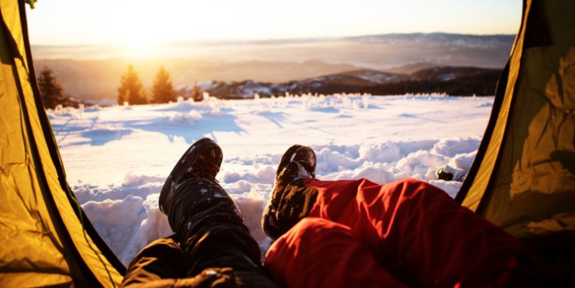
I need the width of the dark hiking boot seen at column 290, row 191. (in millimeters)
about 126 millimeters
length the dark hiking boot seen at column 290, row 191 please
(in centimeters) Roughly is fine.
about 28 centimeters
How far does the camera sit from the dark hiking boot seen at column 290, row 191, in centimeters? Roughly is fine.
about 119 centimeters
